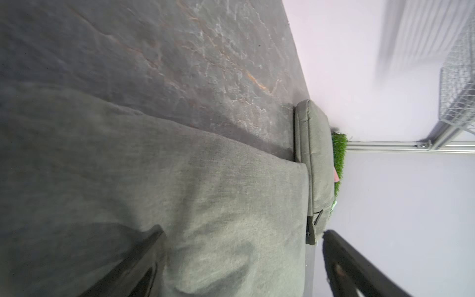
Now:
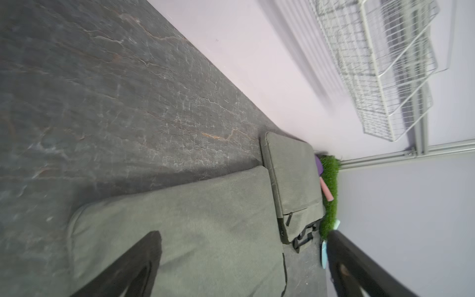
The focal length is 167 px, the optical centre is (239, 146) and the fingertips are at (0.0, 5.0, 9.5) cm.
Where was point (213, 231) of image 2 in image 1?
[267, 241]
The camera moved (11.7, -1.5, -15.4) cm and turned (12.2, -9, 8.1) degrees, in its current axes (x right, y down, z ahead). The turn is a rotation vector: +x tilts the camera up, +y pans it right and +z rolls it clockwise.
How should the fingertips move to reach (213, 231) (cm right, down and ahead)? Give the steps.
Same point in image 1: (267, 241)
Lens distortion: small
Corrected for the turn = (267, 241) rotated by (-12.2, 9, -8.1) degrees = (322, 294)
Parallax in x = 322 - 213 = 109 px
Pixels from centre = 322 - 239 = 83 px
Depth = (focal length · move right - pixels from centre · move ahead) / parallax = (167 · 11.7 - 83 · (-15.4)) / 109 = (1953.9 - (-1278.2)) / 109 = 3232.1 / 109 = 29.7 cm
Right of the camera ≈ -4.8 cm
Down from the camera ≈ 14.2 cm
From the fingertips = (right, down, depth) - fingertips = (-4.8, 14.2, 29.7) - (0.0, 5.0, 9.5) = (-4.8, 9.2, 20.2) cm
Is that point where the fingertips would close? no
